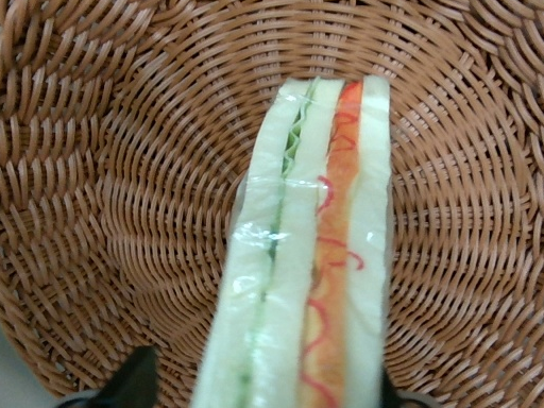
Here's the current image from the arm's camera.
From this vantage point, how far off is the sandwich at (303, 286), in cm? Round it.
Roughly 12 centimeters.

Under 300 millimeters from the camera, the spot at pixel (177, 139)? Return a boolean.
True

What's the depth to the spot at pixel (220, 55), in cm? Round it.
Depth: 19 centimeters.

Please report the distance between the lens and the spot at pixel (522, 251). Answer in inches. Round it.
The spot at pixel (522, 251) sits about 8 inches away.

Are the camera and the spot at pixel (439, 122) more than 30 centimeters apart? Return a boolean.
False

